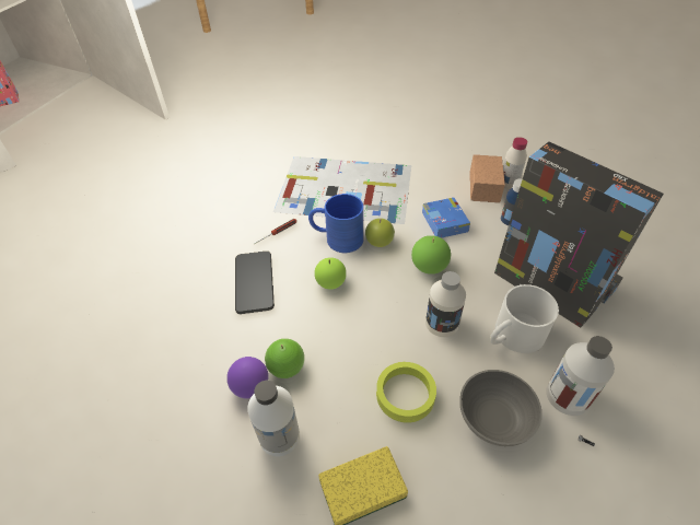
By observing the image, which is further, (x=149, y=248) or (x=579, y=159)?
(x=149, y=248)

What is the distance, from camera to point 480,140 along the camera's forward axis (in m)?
1.295

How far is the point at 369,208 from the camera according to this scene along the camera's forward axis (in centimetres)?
113.0

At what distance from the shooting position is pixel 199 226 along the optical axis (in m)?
1.102

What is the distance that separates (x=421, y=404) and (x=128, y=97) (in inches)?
48.77

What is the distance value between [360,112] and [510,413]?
0.920 metres

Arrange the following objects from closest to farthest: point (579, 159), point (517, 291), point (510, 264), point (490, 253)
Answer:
point (579, 159), point (517, 291), point (510, 264), point (490, 253)

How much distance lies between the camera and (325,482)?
711mm

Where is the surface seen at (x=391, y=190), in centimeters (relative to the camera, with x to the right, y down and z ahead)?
(9.6, -16.7, 116.9)

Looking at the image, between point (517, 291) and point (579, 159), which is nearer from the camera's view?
point (579, 159)

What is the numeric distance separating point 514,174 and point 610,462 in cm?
62.9

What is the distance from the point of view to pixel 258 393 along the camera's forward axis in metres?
0.668

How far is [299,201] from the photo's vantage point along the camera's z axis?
1.150 metres

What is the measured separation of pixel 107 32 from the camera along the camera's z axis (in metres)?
1.312

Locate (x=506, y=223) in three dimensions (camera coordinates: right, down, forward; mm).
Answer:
(339, -84, 1082)

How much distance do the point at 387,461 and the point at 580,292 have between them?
1.426 feet

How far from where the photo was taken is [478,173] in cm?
112.2

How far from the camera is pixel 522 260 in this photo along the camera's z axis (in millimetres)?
920

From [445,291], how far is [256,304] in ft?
1.169

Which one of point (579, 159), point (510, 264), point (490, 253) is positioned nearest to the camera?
point (579, 159)

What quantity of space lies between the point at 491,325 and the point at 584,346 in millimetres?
203

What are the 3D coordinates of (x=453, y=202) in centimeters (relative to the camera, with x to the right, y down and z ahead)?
(22.6, -13.0, 109.4)
